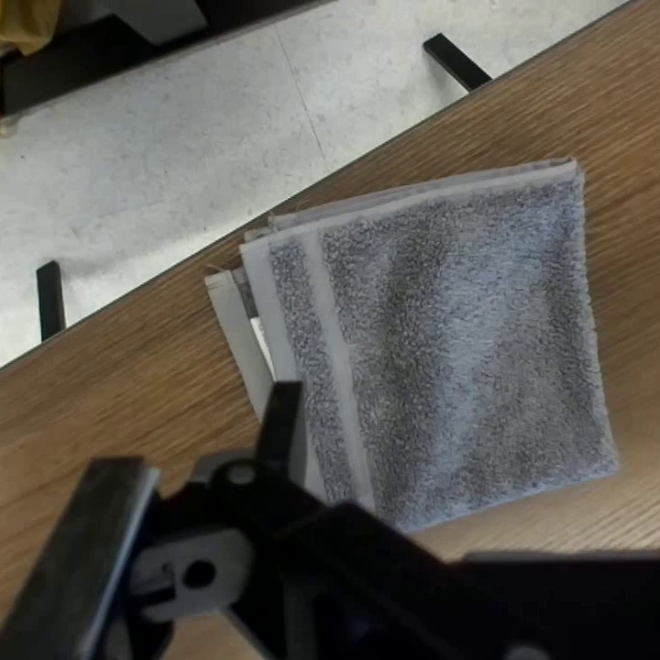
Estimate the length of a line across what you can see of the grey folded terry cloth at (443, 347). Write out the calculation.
Physical span: about 19.3 cm
Endpoints: (405, 187), (482, 510)
Span in the image = sqrt((482 - 405)^2 + (510 - 187)^2) = 332 px
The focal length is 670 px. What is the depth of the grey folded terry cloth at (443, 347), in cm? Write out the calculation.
Distance = focal length * physical span / span in the image = 670 * 19.3 / 332 = 38.9 cm
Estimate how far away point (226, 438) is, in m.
0.38
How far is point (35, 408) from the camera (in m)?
0.36
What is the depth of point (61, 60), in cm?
93.5
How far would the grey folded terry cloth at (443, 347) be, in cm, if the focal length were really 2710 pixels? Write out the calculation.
Distance = focal length * physical span / span in the image = 2710 * 19.3 / 332 = 157.5 cm
